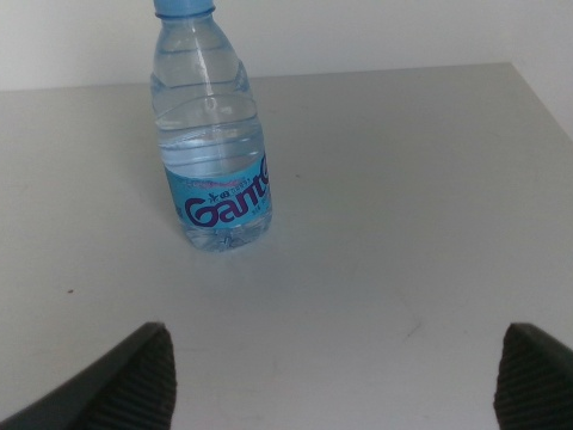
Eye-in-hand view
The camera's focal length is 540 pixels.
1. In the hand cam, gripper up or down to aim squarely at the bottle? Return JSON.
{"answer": "up"}
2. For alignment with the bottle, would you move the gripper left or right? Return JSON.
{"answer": "left"}
